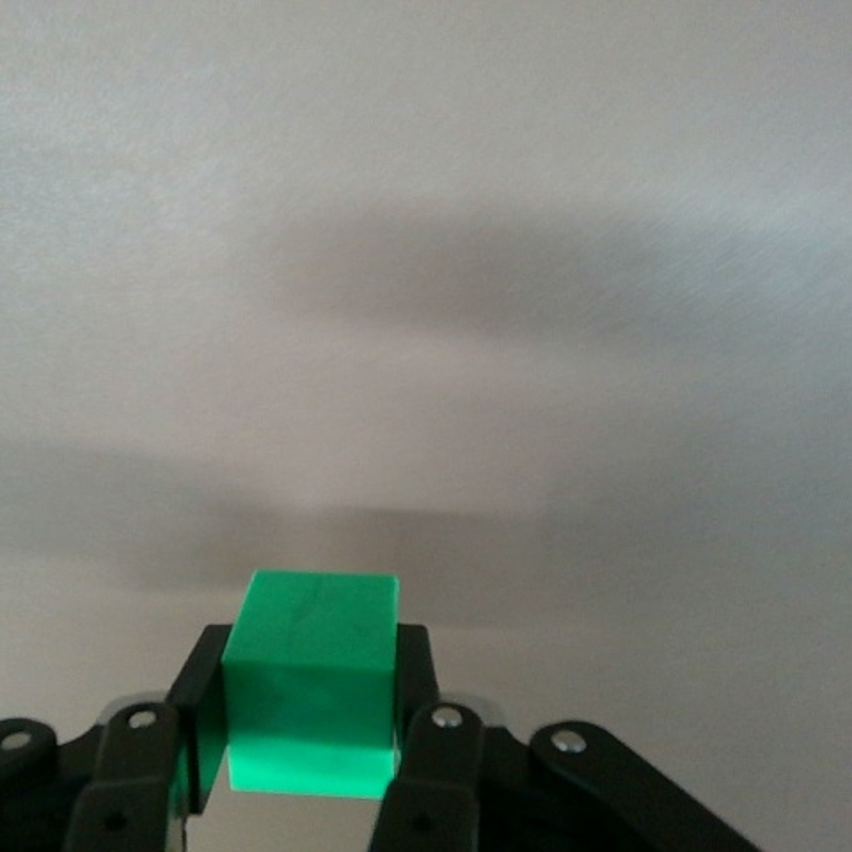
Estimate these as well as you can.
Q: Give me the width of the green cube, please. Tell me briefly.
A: The span of the green cube from edge to edge is 3 cm.
